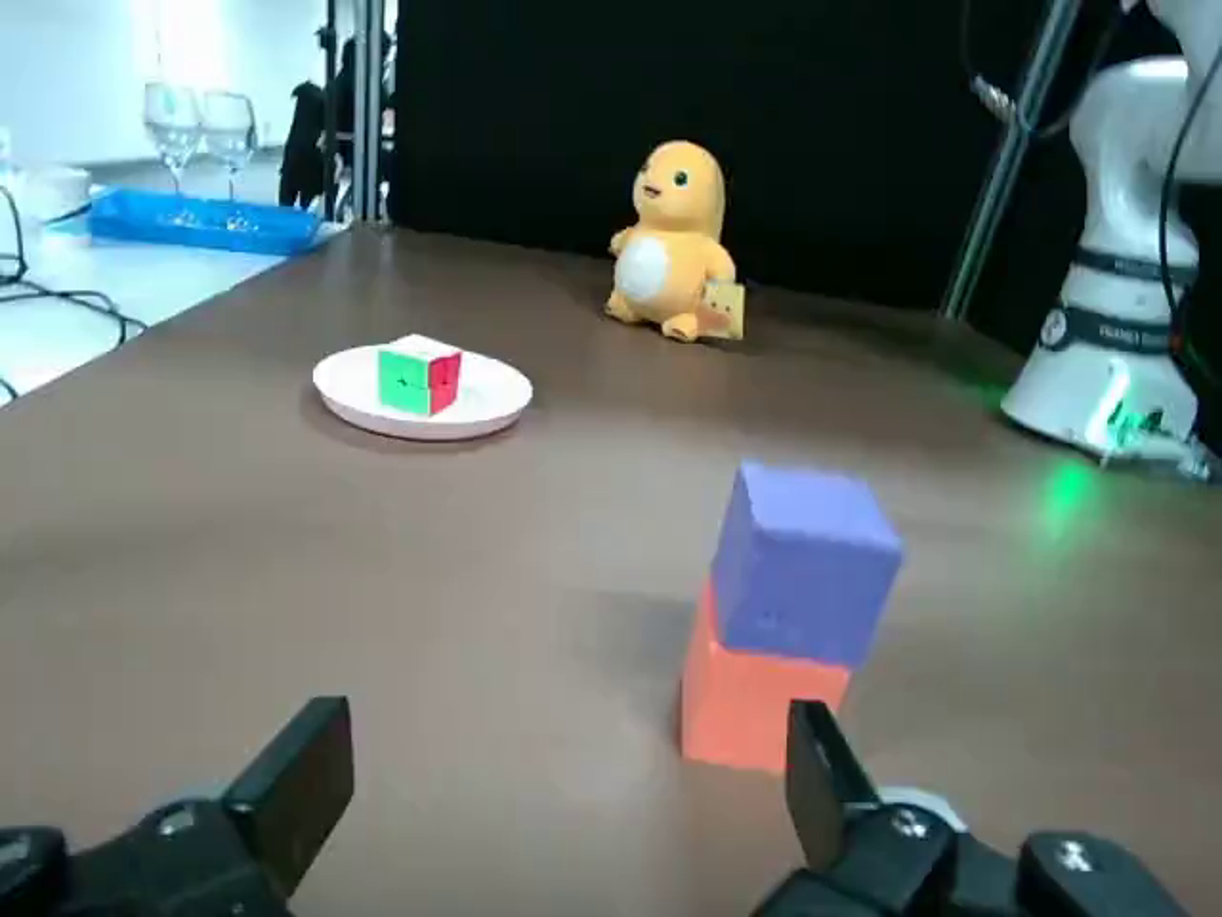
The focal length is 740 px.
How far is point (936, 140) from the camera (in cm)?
135.6
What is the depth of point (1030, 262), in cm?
127.9
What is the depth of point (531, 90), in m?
1.291
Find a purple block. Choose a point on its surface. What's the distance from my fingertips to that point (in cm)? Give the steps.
Where the fingertips would meet: pixel (575, 709), depth ~ 15.6 cm
Purple block: pixel (800, 562), depth ~ 28.6 cm
Forward = object depth - fingertip depth = 28.6 - 15.6 = 13.0 cm
Right of the fingertips ~ 8.0 cm
Down from the fingertips ~ -1.5 cm
Straight-line distance = sqrt(forward**2 + right**2 + down**2) = sqrt(13.0**2 + 8.0**2 + (-1.5)**2) = 15.3 cm
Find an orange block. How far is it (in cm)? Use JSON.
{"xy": [749, 711], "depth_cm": 32.0}
